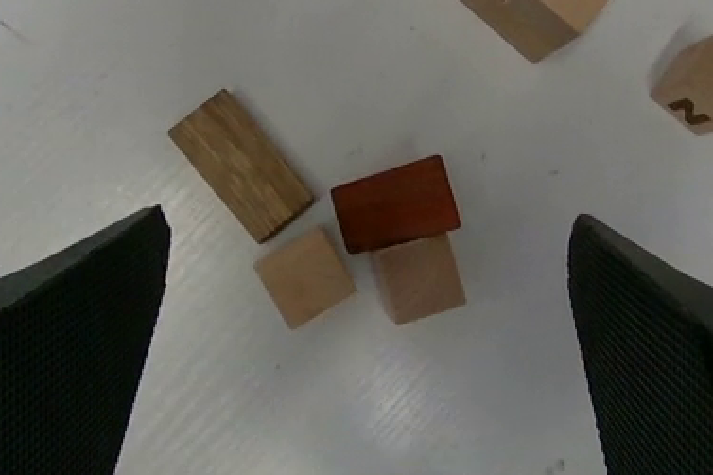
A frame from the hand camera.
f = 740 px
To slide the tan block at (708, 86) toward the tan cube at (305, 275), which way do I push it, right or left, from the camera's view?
left
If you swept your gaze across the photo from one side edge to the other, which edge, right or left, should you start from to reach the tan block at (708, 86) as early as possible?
right
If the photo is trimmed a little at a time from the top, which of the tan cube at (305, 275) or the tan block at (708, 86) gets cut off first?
the tan block
